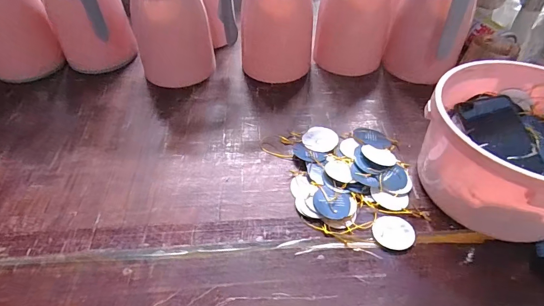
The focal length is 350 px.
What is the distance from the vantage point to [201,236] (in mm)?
453

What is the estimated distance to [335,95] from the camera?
66.4cm

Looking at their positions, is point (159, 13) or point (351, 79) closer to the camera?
point (159, 13)

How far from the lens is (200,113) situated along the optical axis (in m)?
0.62

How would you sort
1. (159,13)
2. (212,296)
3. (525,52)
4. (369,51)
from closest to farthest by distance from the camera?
(212,296) → (159,13) → (369,51) → (525,52)

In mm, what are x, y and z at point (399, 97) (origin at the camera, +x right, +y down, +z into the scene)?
(236, -103, 653)

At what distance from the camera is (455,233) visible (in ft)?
1.50

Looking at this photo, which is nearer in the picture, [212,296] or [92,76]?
[212,296]

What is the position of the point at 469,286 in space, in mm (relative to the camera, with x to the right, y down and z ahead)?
(231, 156, 415)

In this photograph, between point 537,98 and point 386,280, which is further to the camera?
point 537,98

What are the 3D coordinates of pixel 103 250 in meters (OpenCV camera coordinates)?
(-0.210, 0.121, 0.439)

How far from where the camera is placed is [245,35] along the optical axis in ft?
2.17

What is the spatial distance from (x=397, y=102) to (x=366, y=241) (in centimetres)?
30.6

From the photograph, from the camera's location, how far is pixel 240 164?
54.0cm

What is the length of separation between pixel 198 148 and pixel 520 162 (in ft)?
1.48

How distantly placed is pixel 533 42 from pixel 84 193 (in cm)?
223.2

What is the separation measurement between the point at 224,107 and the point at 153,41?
0.18 metres

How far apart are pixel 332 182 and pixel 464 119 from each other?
212 millimetres

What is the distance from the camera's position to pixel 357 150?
0.54 meters

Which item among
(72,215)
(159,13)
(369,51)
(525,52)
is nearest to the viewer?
(72,215)

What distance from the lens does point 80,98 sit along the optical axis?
0.65m

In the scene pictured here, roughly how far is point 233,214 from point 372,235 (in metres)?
0.18

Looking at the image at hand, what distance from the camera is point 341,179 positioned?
1.631 feet
